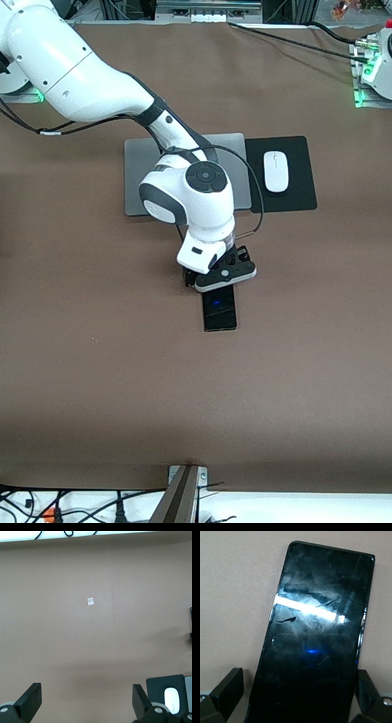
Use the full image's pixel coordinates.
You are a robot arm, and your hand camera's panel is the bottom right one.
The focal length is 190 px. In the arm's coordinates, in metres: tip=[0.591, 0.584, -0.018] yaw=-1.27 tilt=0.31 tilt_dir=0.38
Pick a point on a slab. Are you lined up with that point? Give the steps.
Slab: at (318, 643)
Where the gripper would land: (301, 674)
Offset right in the picture ≈ 0.014 m
Offset up in the picture ≈ 0.026 m
Picture right, in the arm's axes = (cos(yaw), sin(yaw)) = (cos(-1.27), sin(-1.27)) = (0.296, -0.955)
Picture up, in the arm's axes = (-sin(yaw), cos(yaw)) = (0.955, 0.296)
Move = offset right * picture right + offset up * picture up = 0.014 * (0.296, -0.955) + 0.026 * (0.955, 0.296) = (0.029, -0.006) m
Goal = tip + move = (0.591, 0.584) + (0.029, -0.006) = (0.620, 0.578) m
Length of the move = sqrt(0.029^2 + (-0.006)^2) = 0.030 m
Lined up (within 0.02 m)? 0.030 >= 0.02, so no
